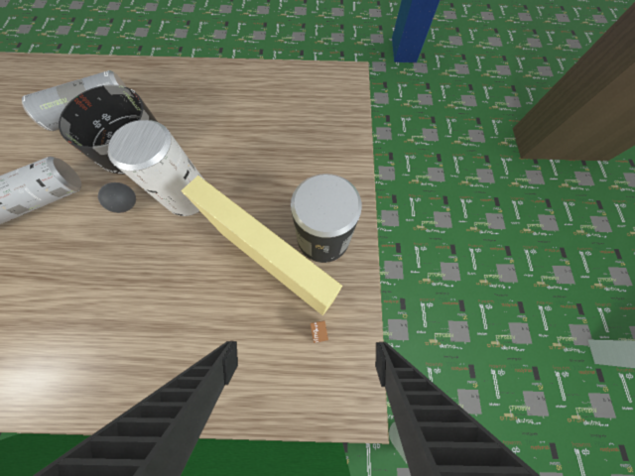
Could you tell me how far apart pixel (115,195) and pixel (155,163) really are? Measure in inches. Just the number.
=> 5.0
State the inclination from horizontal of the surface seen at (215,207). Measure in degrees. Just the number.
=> 0
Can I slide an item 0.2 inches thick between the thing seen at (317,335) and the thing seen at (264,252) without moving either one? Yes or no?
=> yes
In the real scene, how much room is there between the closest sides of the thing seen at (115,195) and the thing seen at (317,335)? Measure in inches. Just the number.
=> 11.8
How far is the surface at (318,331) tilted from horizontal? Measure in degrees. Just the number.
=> 0
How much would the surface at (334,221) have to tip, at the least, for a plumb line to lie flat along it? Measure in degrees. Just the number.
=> 90
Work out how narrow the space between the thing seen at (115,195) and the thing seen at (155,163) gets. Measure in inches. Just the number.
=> 1.4
